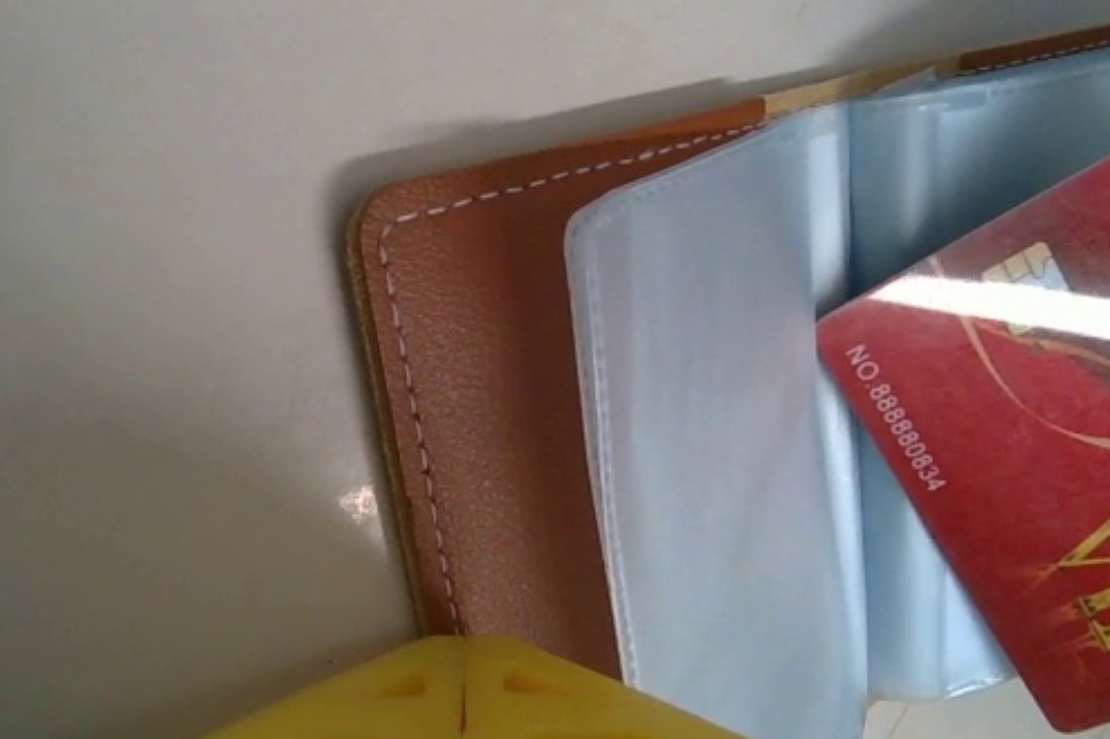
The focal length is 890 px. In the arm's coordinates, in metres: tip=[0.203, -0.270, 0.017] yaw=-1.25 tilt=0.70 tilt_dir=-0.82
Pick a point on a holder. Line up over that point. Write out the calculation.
Holder: pixel (497, 376)
Where the gripper would land: (444, 668)
Error right in the image ≈ 0.004 m
Error up in the image ≈ 0.034 m
Image right, in the arm's axes = (cos(yaw), sin(yaw)) = (cos(-1.25), sin(-1.25)) = (0.315, -0.949)
Image up, in the arm's axes = (-sin(yaw), cos(yaw)) = (0.949, 0.315)
Move = error right * image right + error up * image up = 0.004 * (0.315, -0.949) + 0.034 * (0.949, 0.315) = (0.034, 0.007) m
New position = tip + move = (0.203, -0.270) + (0.034, 0.007) = (0.237, -0.263) m
Length of the move = sqrt(0.034^2 + 0.007^2) = 0.035 m
Already lined up (within 0.02 m)? 0.035 >= 0.02, so no
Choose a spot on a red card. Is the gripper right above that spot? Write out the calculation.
Red card: pixel (1034, 466)
Where the gripper would land: (444, 668)
Error right in the image ≈ 0.073 m
Error up in the image ≈ 0.016 m
Image right, in the arm's axes = (cos(yaw), sin(yaw)) = (cos(-1.25), sin(-1.25)) = (0.315, -0.949)
Image up, in the arm's axes = (-sin(yaw), cos(yaw)) = (0.949, 0.315)
Move = error right * image right + error up * image up = 0.073 * (0.315, -0.949) + 0.016 * (0.949, 0.315) = (0.038, -0.064) m
New position = tip + move = (0.203, -0.270) + (0.038, -0.064) = (0.241, -0.334) m
Length of the move = sqrt(0.038^2 + (-0.064)^2) = 0.074 m
Lined up (within 0.02 m)? 0.074 >= 0.02, so no
